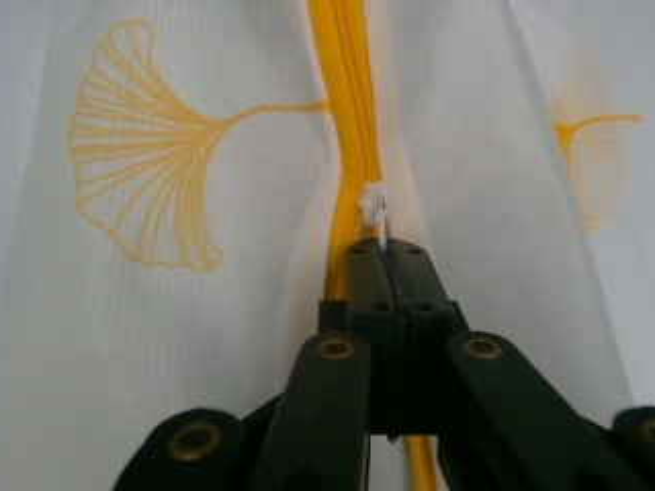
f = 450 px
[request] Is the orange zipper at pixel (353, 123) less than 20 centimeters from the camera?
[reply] yes
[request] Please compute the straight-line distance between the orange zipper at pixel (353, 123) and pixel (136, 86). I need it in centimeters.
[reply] approx 6 centimeters
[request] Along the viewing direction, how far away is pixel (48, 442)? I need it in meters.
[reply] Around 0.08 meters.
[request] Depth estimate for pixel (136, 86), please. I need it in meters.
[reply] It's roughly 0.12 meters from the lens.
